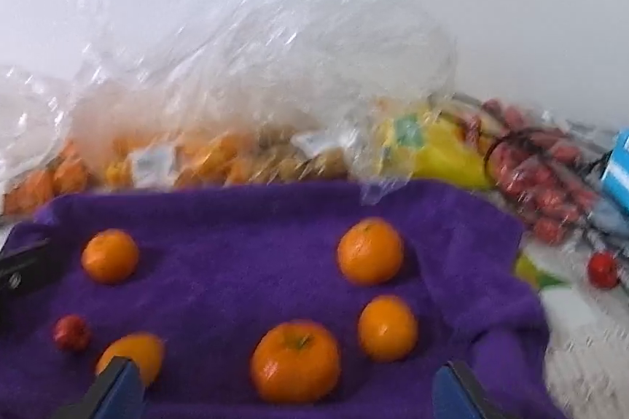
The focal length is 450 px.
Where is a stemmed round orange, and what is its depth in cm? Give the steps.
Location: (295, 361)
Edges: (250, 362), (340, 362)
Apparent span = 340 - 250 = 90 px
True span: about 4.5 cm
Depth = focal length * true span / apparent span = 450 * 4.5 / 90 = 22.5 cm
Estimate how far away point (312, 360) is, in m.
0.210
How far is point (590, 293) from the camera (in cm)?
26.4
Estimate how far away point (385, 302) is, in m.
0.244
